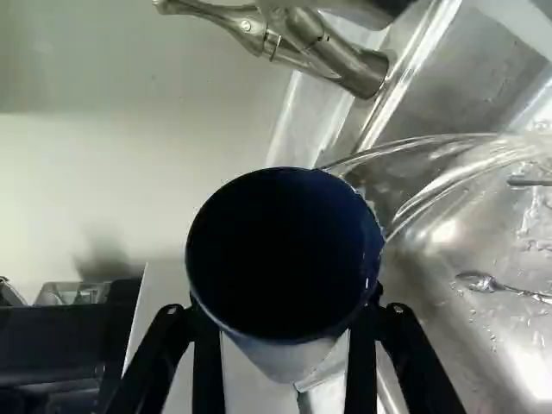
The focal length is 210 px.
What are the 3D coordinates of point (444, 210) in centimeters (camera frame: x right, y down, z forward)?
(29.2, -0.9, 37.3)

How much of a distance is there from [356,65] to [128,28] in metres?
0.304

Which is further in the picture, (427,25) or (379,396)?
(379,396)

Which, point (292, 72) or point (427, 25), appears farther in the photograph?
point (292, 72)

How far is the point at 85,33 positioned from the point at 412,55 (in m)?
0.416

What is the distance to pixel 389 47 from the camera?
0.261 metres

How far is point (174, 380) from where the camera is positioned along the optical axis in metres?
0.348

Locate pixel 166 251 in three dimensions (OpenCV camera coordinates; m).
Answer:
(-0.326, 0.099, 0.574)

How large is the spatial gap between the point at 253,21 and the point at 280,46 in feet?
0.113

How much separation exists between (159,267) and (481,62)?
658mm

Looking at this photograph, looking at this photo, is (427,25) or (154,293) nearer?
(427,25)

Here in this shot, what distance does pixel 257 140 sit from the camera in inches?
16.43

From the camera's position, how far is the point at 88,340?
14.74 inches

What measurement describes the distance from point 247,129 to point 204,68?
0.376 feet

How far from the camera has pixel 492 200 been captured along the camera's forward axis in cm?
32.1

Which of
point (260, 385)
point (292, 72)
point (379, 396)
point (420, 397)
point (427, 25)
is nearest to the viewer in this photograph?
point (420, 397)

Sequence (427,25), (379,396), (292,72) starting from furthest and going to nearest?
(292,72) → (379,396) → (427,25)

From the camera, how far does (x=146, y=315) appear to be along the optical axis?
15.90 inches

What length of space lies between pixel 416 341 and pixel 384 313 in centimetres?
2.2

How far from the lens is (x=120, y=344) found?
15.05 inches

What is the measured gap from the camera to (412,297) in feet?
1.179

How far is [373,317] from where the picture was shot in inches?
4.59

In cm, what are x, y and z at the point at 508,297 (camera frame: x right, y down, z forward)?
(33.3, 12.0, 29.6)
